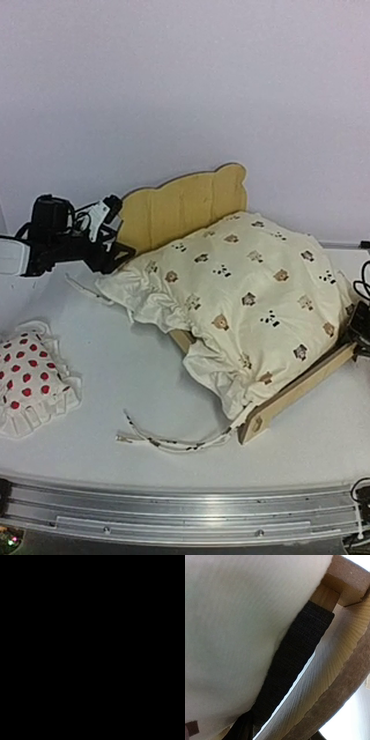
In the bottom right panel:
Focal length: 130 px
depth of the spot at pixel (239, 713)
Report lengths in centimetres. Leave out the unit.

7.9

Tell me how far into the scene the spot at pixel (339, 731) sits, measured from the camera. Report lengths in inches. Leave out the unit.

6.3

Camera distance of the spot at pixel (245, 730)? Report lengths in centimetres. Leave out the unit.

6.5

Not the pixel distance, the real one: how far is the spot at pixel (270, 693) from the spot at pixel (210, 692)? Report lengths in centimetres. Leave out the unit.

3.6

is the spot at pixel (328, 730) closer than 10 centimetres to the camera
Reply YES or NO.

NO

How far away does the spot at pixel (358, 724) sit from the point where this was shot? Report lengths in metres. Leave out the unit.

0.148

